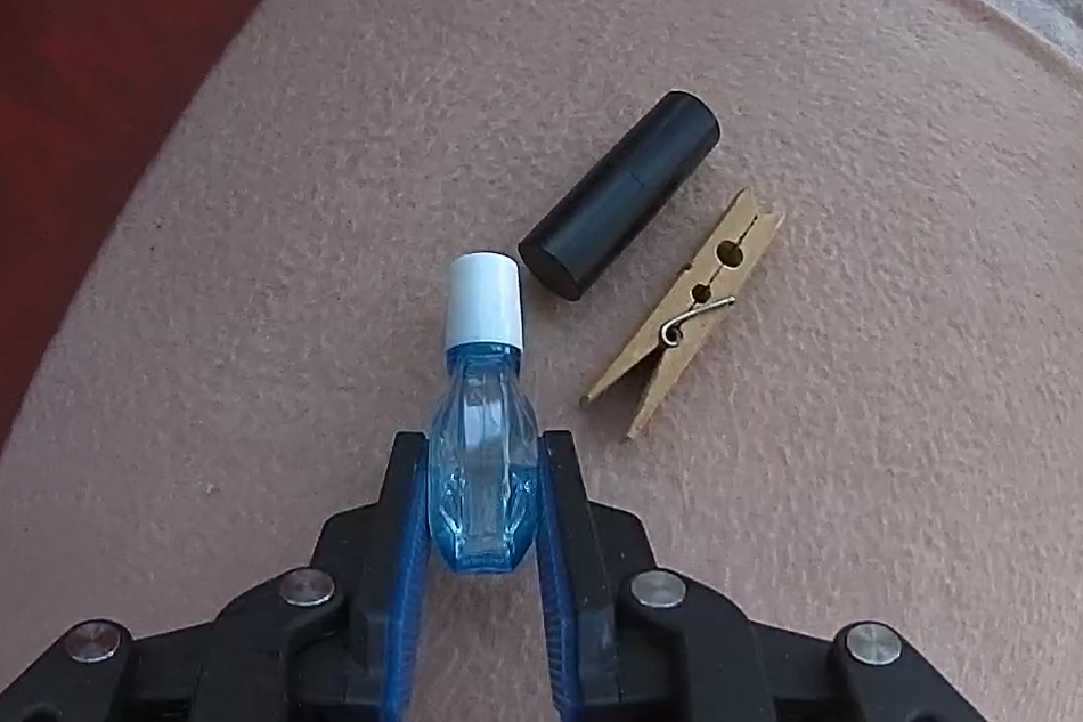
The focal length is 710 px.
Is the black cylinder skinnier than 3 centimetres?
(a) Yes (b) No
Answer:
a
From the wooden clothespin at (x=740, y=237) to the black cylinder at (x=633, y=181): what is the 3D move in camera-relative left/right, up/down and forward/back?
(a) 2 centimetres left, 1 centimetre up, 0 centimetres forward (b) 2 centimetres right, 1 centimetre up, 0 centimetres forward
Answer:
a
